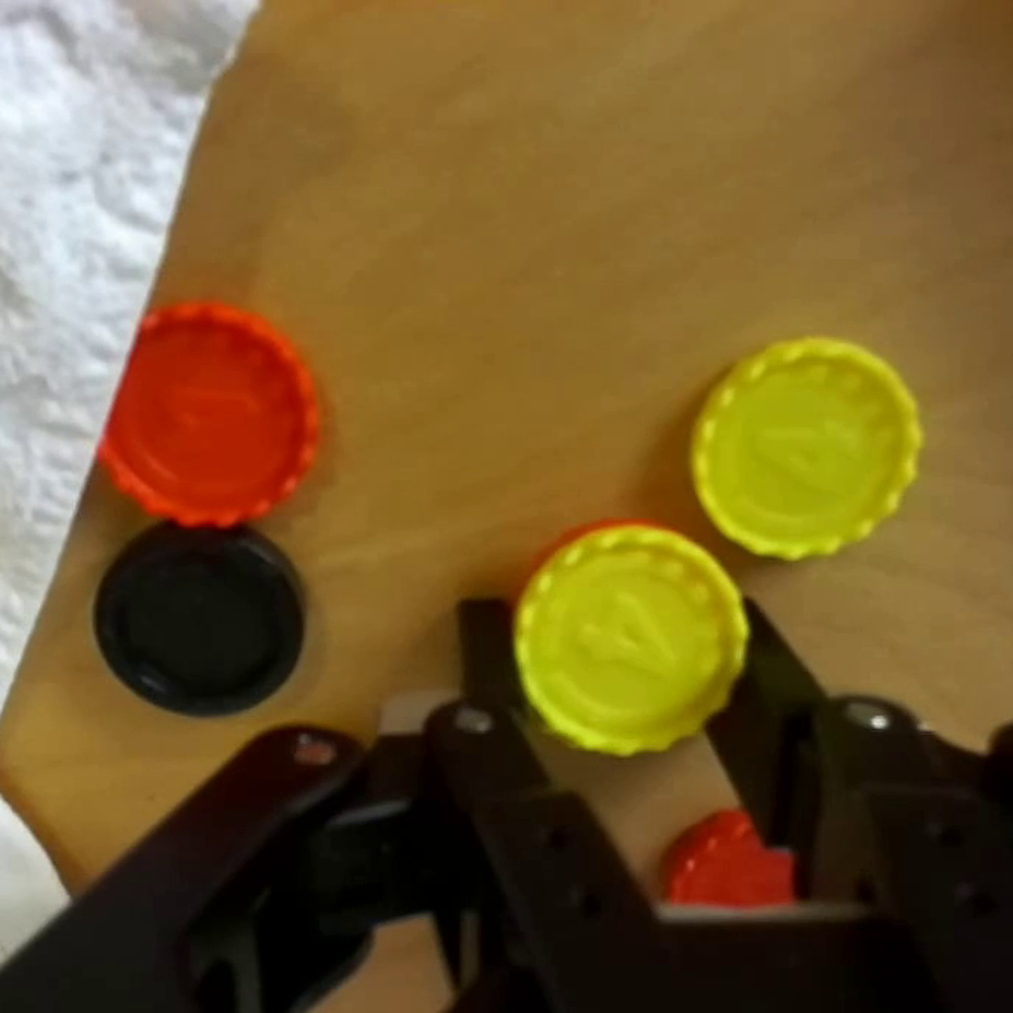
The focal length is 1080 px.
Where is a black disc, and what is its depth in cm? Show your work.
Position in the image: (199, 591)
Edge pixels: (94, 619), (302, 619)
Span in pixels = 302 - 94 = 208 px
Actual span ~ 3.1 cm
Distance from the camera = focal length * actual span / span in pixels = 1080 * 3.1 / 208 = 16.1 cm
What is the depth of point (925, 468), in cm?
15.9
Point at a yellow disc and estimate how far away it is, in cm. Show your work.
Position in the image: (807, 436)
Edge pixels: (701, 500), (910, 395)
Span in pixels = sqrt((910 - 701)**2 + (500 - 395)**2) = 234 px
Actual span ~ 3.2 cm
Distance from the camera = focal length * actual span / span in pixels = 1080 * 3.2 / 234 = 14.8 cm
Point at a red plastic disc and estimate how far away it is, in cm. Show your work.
Position in the image: (212, 432)
Edge pixels: (183, 522), (252, 316)
Span in pixels = sqrt((252 - 183)**2 + (522 - 316)**2) = 217 px
Actual span ~ 3.2 cm
Distance from the camera = focal length * actual span / span in pixels = 1080 * 3.2 / 217 = 15.9 cm
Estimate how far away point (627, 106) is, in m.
0.139
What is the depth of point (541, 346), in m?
0.152
